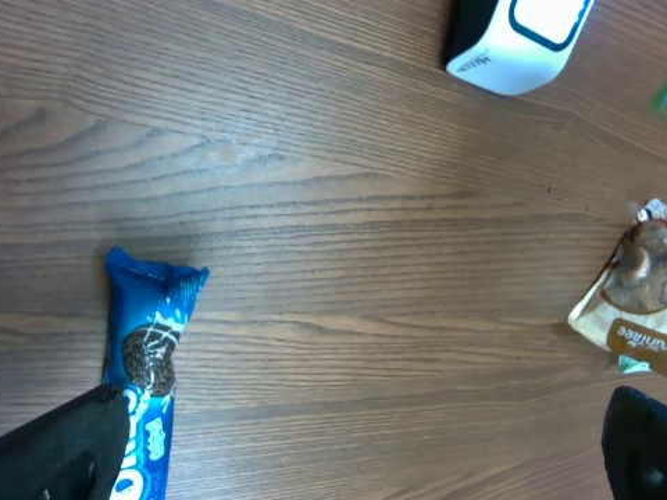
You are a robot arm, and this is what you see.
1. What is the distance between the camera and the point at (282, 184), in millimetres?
336
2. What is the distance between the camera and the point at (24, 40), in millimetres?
263
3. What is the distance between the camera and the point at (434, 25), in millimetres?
376
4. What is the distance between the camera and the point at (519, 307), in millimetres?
458
